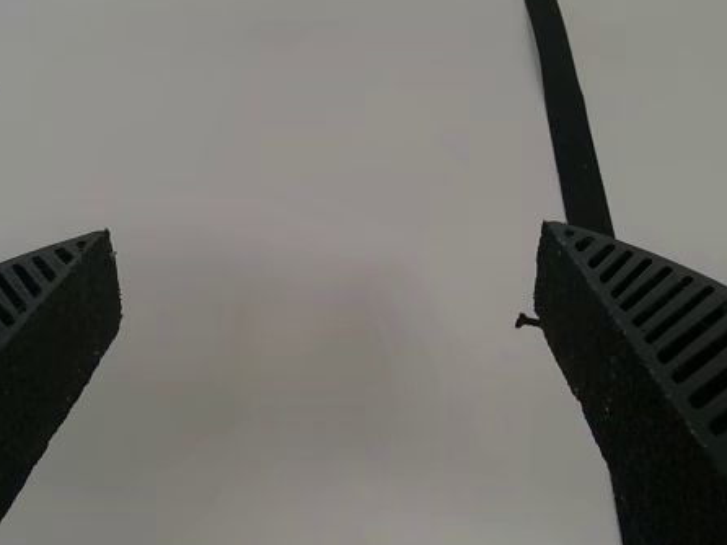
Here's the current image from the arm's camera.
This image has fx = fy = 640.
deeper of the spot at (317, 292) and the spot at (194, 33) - The spot at (194, 33).
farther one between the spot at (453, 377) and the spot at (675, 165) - The spot at (675, 165).
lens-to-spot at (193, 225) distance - 33.9 cm.
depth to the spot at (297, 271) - 32.2 cm.
